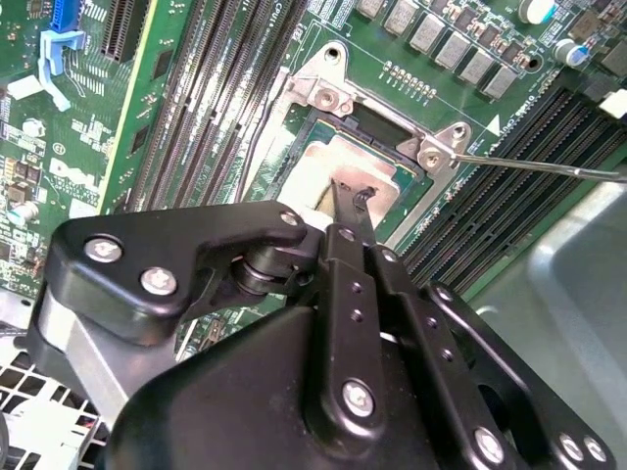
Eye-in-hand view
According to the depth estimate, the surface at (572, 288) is 15.4 cm from the camera.
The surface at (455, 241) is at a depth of 17.4 cm.
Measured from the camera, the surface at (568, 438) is 8.0 cm away.
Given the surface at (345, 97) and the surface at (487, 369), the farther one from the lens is the surface at (345, 97).
